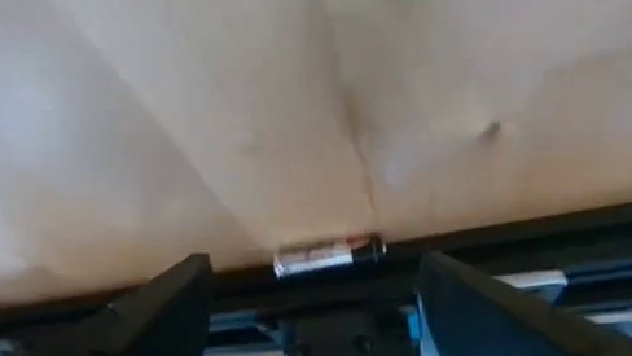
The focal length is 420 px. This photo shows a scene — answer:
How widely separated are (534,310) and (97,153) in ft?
0.360

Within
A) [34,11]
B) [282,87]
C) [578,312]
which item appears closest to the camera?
[34,11]

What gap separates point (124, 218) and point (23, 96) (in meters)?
0.057

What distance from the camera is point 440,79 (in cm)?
10.3

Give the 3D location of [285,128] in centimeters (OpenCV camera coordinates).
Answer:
(-0.8, -1.3, 11.2)

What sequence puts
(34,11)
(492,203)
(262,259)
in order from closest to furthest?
(34,11), (492,203), (262,259)

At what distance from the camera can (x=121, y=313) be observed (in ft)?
0.212

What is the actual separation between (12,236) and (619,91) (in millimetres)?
195

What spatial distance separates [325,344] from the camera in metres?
0.157

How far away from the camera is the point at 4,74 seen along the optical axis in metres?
0.089

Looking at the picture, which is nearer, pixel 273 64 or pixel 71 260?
pixel 273 64

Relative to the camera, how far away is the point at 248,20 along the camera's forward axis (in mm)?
85

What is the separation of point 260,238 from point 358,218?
0.038 metres

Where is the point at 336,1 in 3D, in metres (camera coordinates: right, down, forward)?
(0.004, -0.034, 0.084)

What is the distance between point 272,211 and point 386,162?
0.043m

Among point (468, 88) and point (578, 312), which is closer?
point (468, 88)

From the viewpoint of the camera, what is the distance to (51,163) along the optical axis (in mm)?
115

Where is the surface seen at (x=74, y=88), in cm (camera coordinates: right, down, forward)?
(-5.6, -2.1, 9.4)

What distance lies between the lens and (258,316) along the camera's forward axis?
0.570ft

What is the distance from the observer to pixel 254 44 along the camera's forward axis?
3.54 inches

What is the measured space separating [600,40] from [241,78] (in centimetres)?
7.9

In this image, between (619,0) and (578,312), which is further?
(578,312)

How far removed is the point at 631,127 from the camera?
0.124 meters
